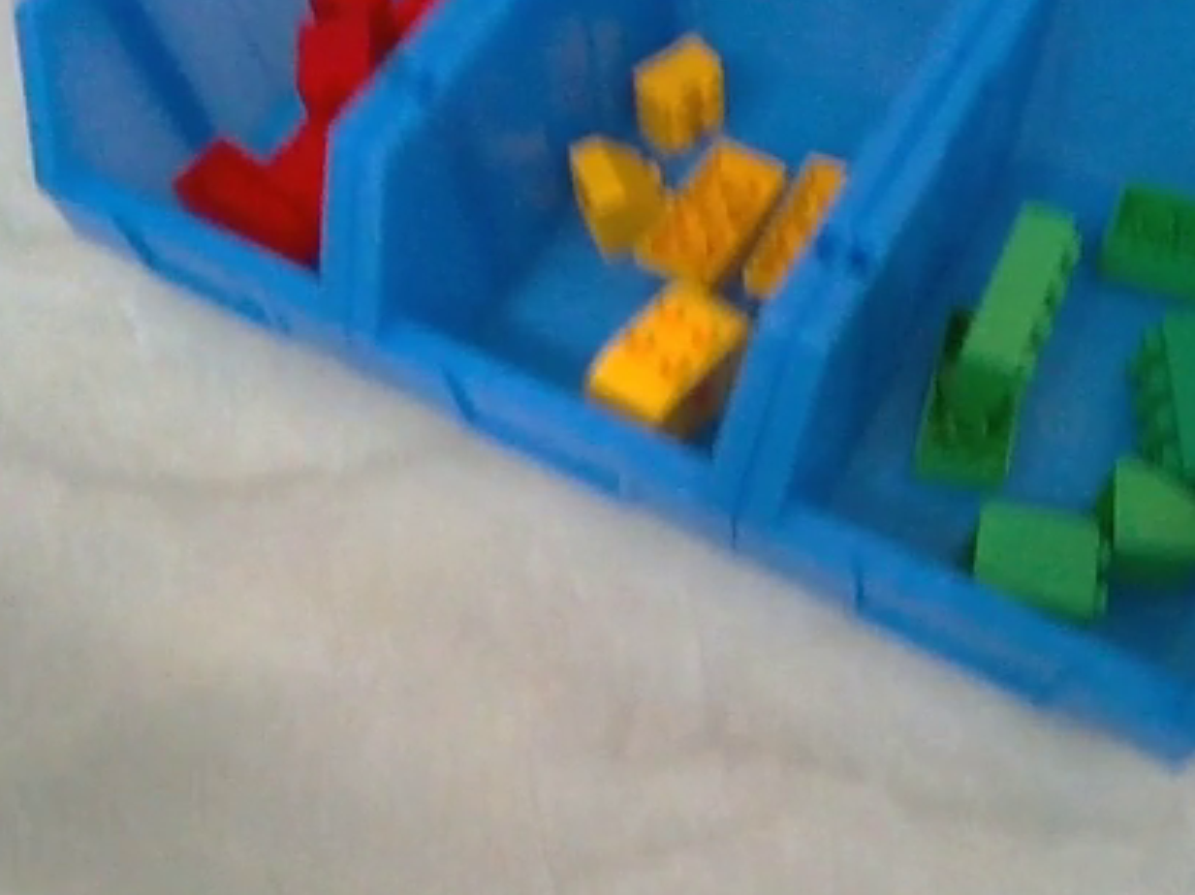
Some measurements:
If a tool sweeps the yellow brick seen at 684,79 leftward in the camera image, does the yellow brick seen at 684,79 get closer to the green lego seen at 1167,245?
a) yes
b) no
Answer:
b
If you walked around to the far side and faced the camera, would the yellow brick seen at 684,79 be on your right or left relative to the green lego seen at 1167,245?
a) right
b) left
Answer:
a
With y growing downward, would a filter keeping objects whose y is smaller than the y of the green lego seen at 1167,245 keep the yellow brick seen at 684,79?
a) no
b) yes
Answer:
b
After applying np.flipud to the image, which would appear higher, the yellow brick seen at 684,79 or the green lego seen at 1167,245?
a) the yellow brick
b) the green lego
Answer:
b
